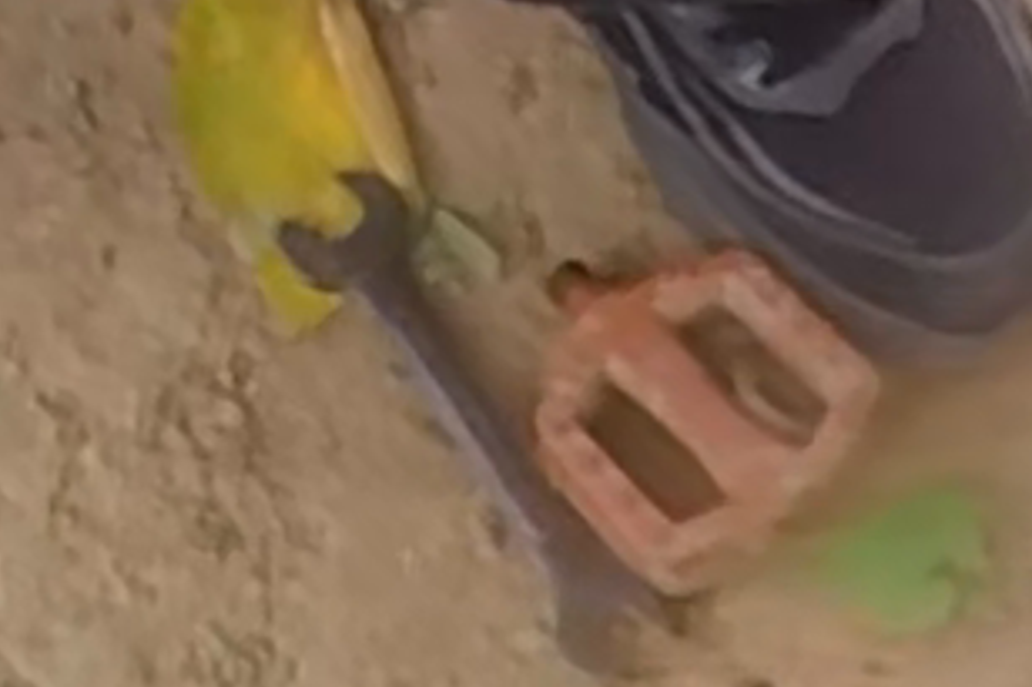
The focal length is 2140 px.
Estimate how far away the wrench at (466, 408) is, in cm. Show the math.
Edges: (294, 220), (619, 675)
Physical size across the line of sight ~ 14.8 cm
Size in pixels = sqrt((619 - 294)**2 + (675 - 220)**2) = 559 px
Depth = focal length * physical size / size in pixels = 2140 * 14.8 / 559 = 56.7 cm
